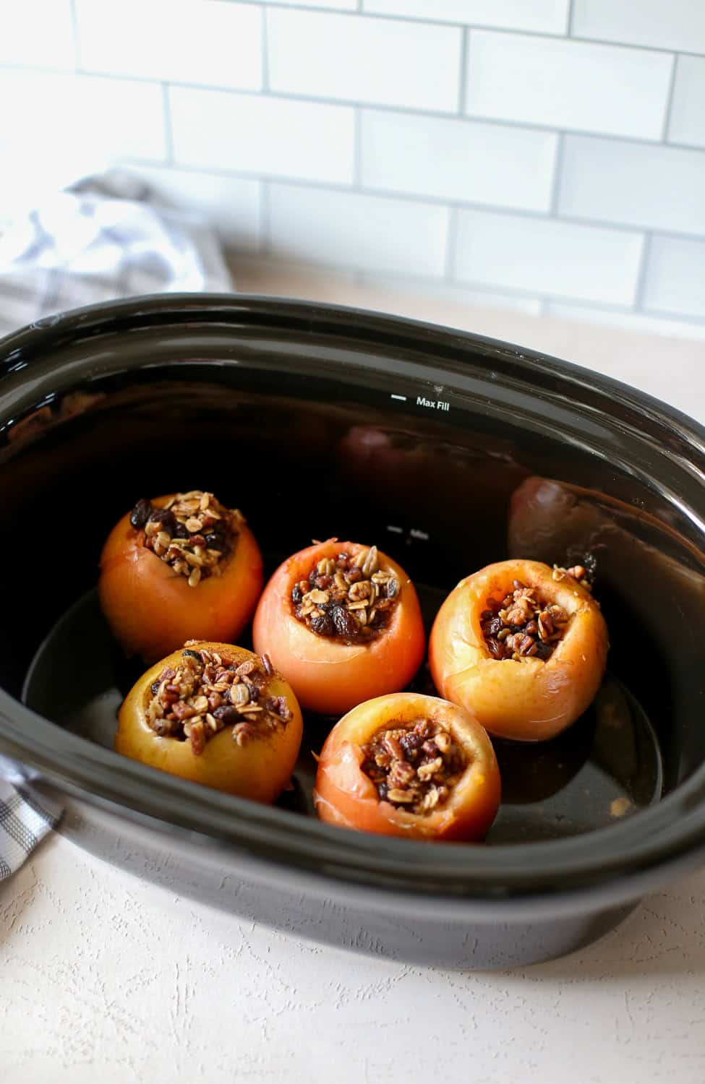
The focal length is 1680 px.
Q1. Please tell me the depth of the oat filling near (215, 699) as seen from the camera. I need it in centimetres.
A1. Around 70.4 centimetres

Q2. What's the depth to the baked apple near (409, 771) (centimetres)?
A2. Around 66.9 centimetres

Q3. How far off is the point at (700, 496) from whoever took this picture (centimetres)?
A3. Around 72.7 centimetres

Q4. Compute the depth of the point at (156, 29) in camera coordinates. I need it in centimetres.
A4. Around 95.0 centimetres

